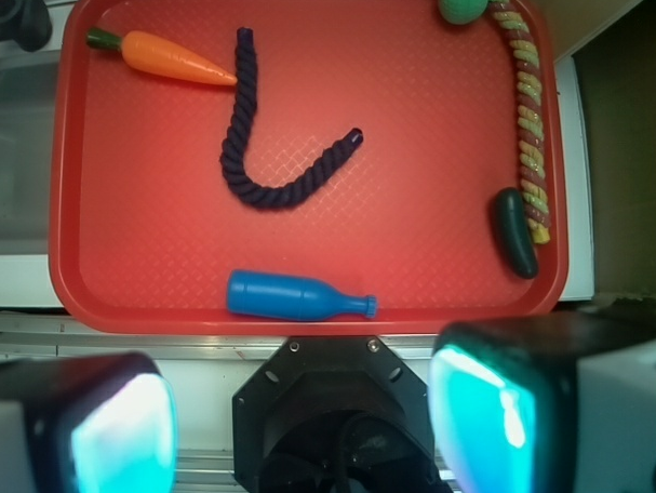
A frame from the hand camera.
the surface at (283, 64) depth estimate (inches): 11.3
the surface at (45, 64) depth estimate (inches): 10.7
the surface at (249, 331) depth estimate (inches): 10.4
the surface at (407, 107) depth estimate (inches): 11.6
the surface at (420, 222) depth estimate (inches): 11.4
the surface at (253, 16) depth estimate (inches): 11.3
